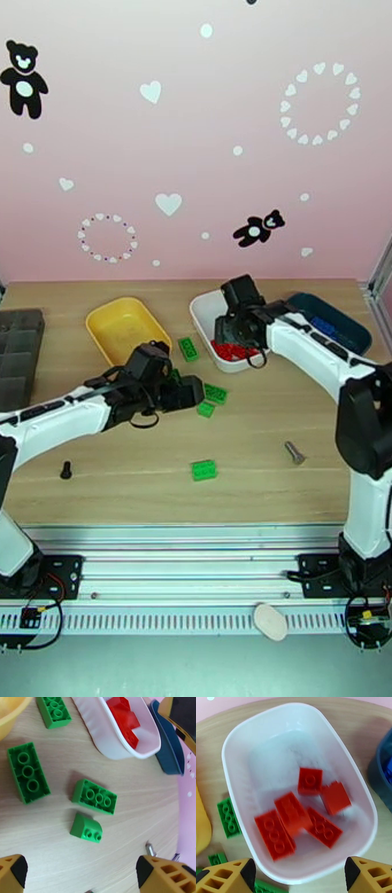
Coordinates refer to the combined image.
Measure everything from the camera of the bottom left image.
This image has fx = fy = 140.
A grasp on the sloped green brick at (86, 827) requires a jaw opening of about 4.1 cm.
